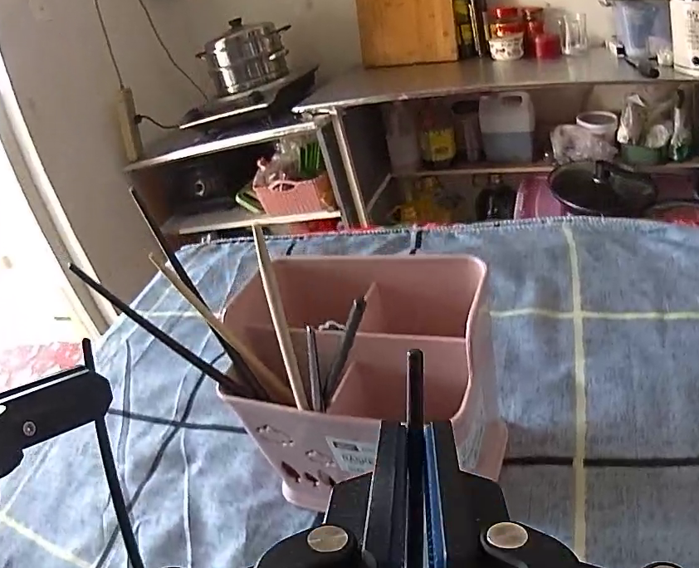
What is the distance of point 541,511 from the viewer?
0.904ft

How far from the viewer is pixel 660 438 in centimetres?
28.6

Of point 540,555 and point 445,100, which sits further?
point 445,100

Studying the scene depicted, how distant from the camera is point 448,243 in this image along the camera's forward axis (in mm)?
559

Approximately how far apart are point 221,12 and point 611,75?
1344mm

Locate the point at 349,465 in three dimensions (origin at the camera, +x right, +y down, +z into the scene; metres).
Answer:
(-0.001, 0.103, 0.280)

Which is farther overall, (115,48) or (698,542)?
(115,48)

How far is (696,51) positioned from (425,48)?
80.5cm

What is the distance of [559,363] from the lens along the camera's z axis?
0.37 m

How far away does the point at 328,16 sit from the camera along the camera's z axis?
60.86 inches

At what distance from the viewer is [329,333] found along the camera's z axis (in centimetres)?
28.7

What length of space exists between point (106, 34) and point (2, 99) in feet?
1.34

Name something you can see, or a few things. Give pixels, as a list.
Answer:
- pink divided utensil holder (364, 350)

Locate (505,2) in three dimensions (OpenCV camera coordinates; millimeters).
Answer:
(446, -862, 1333)

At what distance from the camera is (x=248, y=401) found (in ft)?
0.91

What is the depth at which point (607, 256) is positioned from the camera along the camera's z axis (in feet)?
1.52

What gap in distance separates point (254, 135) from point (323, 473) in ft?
3.80
